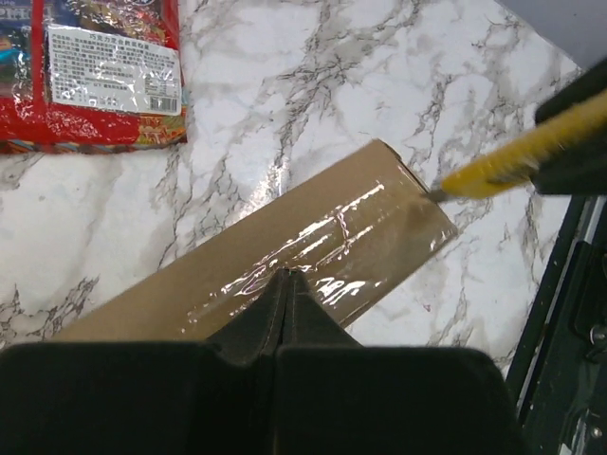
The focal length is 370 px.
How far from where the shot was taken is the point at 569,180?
10.0cm

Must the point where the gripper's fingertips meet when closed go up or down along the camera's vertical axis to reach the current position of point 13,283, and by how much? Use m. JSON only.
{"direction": "down", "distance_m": 0.022}

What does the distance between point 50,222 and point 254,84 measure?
0.225 m

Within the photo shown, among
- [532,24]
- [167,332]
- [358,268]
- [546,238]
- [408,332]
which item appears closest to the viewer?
[167,332]

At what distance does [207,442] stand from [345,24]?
46.6cm

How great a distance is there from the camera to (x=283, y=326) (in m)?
0.089

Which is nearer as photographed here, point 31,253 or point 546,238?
point 31,253

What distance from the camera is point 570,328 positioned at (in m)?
0.406

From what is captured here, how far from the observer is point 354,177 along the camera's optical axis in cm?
17.1

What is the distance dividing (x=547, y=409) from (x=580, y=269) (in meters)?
0.162

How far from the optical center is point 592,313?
1.350ft

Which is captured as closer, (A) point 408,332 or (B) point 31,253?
(B) point 31,253

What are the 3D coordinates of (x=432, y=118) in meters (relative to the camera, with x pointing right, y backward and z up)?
(0.144, -0.423, 0.129)

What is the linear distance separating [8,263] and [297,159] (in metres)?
0.259

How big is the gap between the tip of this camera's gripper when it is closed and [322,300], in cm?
1.8

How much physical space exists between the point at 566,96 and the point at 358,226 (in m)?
0.087

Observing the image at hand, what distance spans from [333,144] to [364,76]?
0.314 feet

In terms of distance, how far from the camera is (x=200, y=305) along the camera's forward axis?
145 mm

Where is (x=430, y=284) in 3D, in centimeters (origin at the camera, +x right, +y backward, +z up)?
(12.6, -37.6, -5.4)

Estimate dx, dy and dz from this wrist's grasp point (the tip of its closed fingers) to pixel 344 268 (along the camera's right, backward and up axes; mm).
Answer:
(23, -11, 3)

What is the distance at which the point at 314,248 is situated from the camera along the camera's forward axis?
15.8 cm

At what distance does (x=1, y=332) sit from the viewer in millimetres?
279

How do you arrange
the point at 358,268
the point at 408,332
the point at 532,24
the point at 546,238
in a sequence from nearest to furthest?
the point at 358,268
the point at 408,332
the point at 546,238
the point at 532,24

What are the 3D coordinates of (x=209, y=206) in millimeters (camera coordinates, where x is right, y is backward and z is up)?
(-88, -339, 24)

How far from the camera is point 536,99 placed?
1.545 feet

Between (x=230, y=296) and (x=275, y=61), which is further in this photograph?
(x=275, y=61)

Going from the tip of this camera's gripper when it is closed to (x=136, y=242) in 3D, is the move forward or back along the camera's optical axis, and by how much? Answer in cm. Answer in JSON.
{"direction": "forward", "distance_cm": 16.7}
